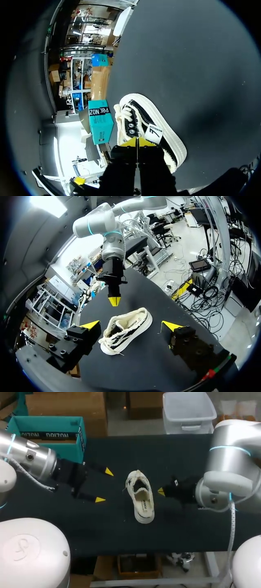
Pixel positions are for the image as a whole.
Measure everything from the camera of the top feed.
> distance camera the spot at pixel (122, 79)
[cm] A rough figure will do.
38cm or so.
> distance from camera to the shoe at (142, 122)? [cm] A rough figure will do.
19cm or so.
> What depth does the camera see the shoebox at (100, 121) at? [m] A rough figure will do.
The shoebox at (100, 121) sits about 0.49m away.
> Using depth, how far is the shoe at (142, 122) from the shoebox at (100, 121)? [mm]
~390mm
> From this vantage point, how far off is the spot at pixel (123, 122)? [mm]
180mm, roughly.
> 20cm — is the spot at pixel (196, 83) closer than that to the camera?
Yes
